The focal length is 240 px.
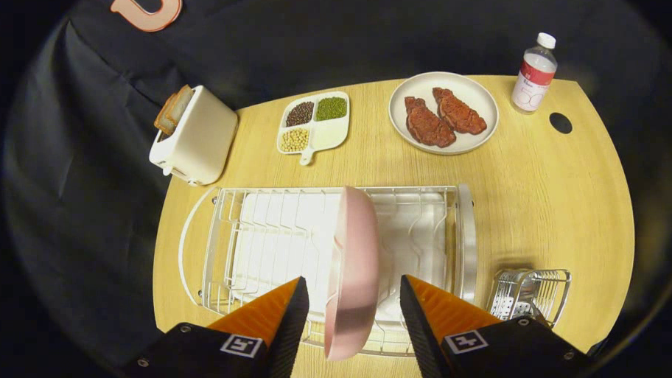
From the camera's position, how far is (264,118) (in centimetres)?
53.8

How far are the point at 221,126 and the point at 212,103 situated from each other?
6.6 centimetres

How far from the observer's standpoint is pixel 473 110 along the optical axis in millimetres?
349

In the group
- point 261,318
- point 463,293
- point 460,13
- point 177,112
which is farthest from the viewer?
point 177,112

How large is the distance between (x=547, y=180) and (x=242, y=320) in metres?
0.432

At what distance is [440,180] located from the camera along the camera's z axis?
1.137ft

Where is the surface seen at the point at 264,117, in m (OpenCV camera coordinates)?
(-0.172, -0.194, 0.538)

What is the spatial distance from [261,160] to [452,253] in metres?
0.405

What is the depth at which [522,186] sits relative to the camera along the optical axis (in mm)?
293

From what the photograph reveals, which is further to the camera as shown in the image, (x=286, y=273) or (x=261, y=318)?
(x=286, y=273)

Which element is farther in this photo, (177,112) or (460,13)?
(177,112)

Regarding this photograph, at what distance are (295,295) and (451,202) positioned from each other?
0.275 metres

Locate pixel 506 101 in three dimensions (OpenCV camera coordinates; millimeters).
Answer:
(324, -192, 348)

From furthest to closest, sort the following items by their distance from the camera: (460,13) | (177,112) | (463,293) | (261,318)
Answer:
(177,112) → (460,13) → (463,293) → (261,318)

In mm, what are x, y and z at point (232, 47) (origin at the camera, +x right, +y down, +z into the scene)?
(-265, -398, 461)

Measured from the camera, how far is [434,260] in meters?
0.301

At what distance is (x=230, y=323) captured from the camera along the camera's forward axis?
3.44 inches

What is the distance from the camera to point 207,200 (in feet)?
1.629

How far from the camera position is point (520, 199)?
28.7 cm

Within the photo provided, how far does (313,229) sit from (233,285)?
199 millimetres

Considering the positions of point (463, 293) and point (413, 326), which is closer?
point (413, 326)

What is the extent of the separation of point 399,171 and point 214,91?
0.659 metres

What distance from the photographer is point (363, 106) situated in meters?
0.451
